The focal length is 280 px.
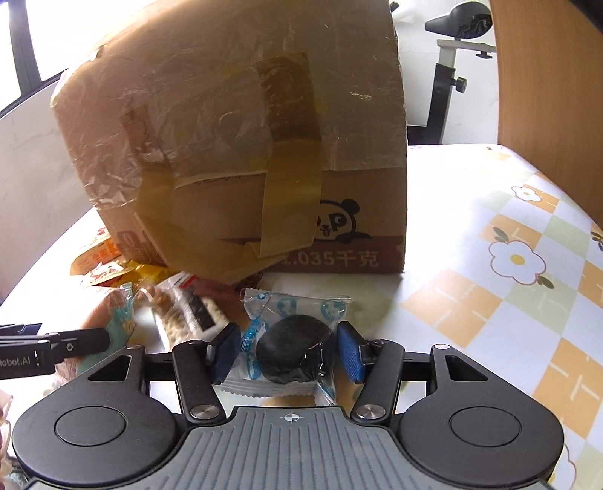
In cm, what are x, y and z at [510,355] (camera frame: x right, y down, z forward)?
(13.5, 5.5, 12.7)

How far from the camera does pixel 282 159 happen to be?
0.487 ft

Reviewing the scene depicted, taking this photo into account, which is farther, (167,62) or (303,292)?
(303,292)

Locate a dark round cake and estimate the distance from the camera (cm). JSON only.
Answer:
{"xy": [290, 347], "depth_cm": 12.3}

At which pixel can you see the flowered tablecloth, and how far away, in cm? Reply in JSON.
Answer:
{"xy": [520, 294], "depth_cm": 15.5}

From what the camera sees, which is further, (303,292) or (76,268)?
(76,268)

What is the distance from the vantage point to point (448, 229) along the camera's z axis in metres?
0.230

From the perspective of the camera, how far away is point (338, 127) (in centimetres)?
13.9

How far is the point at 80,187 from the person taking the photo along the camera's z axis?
918mm

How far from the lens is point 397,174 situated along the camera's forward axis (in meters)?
0.150

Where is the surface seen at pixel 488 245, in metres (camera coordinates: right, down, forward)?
(0.173, -0.017, 0.201)

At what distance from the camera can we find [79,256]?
301mm

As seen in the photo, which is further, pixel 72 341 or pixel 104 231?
pixel 104 231

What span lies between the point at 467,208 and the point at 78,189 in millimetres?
1292

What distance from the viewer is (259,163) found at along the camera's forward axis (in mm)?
165

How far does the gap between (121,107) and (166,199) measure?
0.263 feet

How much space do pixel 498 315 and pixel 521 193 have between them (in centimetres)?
21.0

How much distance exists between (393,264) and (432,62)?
3.758 ft

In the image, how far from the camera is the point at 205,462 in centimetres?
4.2
